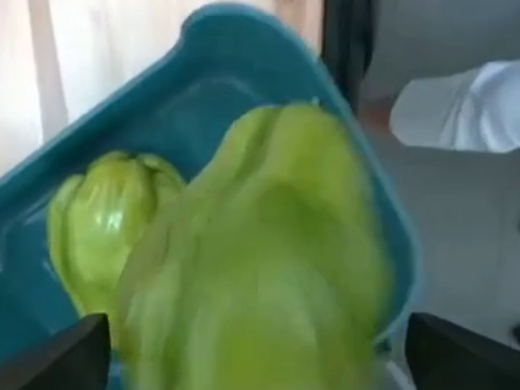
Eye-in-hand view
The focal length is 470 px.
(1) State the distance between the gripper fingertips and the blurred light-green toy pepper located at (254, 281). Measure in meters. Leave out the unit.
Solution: 0.015
